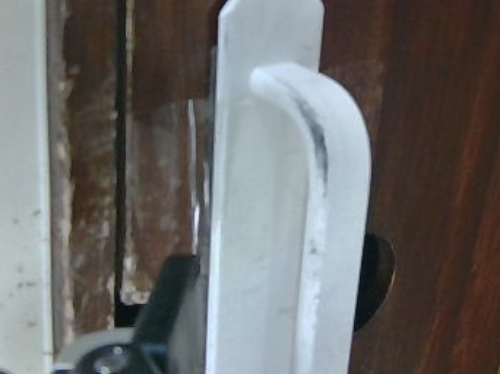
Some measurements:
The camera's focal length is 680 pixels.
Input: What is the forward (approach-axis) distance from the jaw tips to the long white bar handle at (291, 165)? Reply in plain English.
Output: Ignoring sideways offset, the long white bar handle at (291, 165) is ahead of the fingertips along the gripper's axis by 0.7 in.
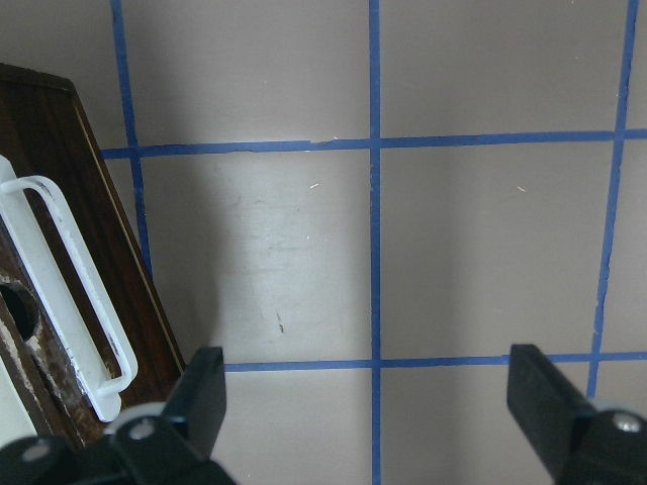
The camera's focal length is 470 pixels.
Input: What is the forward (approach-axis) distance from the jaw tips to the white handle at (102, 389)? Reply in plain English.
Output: Ignoring sideways offset, the white handle at (102, 389) is ahead of the fingertips along the gripper's axis by 6.2 in.
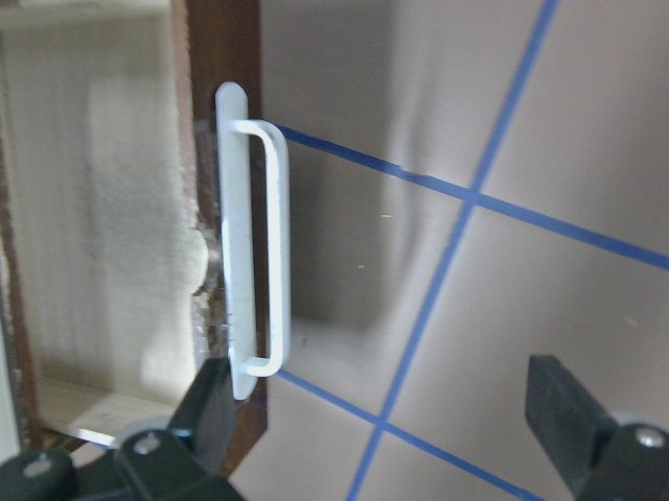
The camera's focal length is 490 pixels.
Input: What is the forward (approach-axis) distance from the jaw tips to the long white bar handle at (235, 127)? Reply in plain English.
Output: Ignoring sideways offset, the long white bar handle at (235, 127) is ahead of the fingertips along the gripper's axis by 5.4 in.
